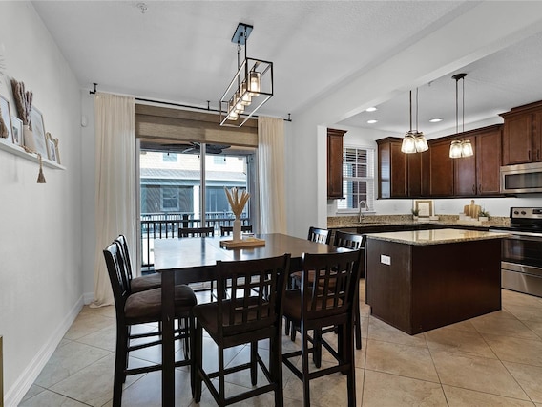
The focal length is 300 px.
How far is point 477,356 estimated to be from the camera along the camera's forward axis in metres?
2.38

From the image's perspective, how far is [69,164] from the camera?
128 inches

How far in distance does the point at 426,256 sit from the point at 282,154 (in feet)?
8.87

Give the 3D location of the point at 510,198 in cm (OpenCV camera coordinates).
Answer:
(392, -9, 482)

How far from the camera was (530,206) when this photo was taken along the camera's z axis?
454 cm

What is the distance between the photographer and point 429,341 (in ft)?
8.73

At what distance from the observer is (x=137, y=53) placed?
9.64 ft

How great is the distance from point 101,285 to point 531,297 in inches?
216

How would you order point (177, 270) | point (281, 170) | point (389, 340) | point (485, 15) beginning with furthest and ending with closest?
1. point (281, 170)
2. point (389, 340)
3. point (485, 15)
4. point (177, 270)

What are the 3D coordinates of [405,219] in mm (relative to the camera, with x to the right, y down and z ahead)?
(2759, 324, 6107)

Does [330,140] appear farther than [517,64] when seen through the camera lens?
Yes

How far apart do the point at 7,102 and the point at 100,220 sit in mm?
2144

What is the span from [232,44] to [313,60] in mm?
855

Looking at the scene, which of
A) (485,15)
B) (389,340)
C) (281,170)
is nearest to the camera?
(485,15)

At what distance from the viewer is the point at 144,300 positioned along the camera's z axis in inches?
77.9

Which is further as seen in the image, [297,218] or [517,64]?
[297,218]

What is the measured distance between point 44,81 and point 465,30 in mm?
3402

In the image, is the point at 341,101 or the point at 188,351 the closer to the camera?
the point at 188,351

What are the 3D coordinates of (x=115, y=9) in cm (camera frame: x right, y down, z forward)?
(-116, -146, 227)

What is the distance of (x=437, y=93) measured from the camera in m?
3.89

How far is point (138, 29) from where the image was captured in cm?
253

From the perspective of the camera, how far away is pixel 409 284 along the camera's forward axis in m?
2.79

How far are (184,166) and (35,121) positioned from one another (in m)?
2.36
